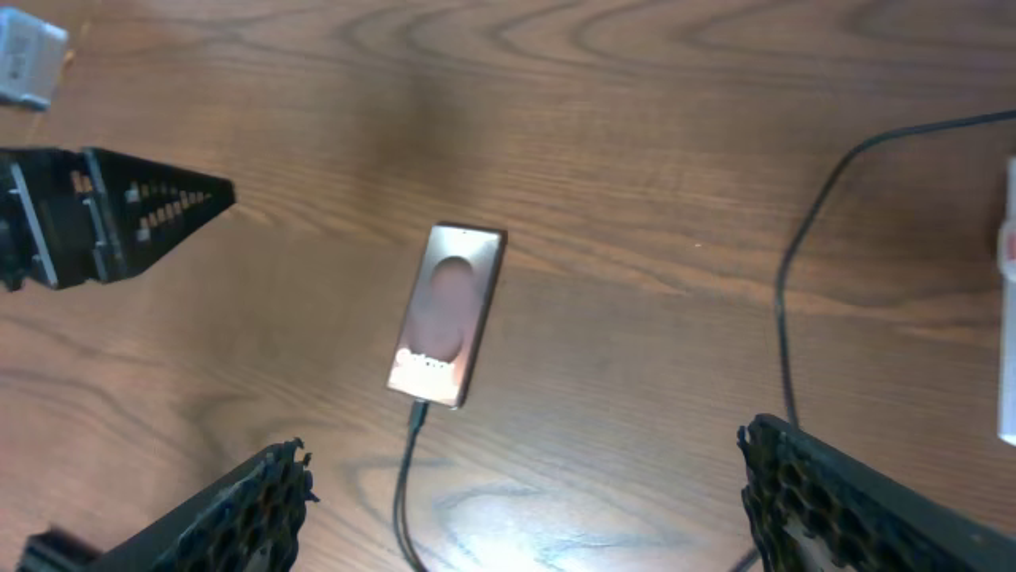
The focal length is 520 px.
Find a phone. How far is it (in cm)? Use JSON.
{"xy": [461, 264], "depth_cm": 47.8}
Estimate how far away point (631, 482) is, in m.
0.395
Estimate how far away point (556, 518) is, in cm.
40.6
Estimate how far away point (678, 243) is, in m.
0.430
